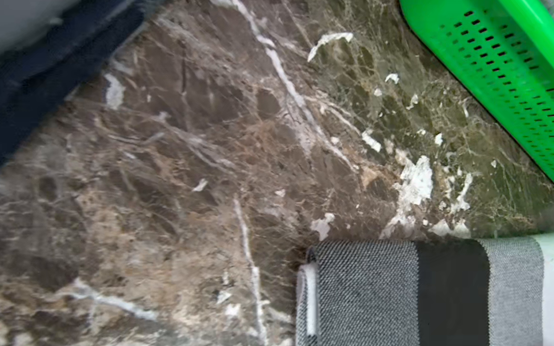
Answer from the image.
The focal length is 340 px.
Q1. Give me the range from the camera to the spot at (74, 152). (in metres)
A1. I'd say 0.180 m.

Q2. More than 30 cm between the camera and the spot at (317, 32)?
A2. no

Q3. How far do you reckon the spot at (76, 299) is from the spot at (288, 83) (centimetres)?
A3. Around 15.9 cm, point to point.

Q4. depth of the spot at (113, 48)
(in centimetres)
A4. 18.1 cm.

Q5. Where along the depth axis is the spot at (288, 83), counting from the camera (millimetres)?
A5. It's roughly 222 mm from the lens.

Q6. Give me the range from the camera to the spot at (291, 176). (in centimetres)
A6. Around 21.5 cm.

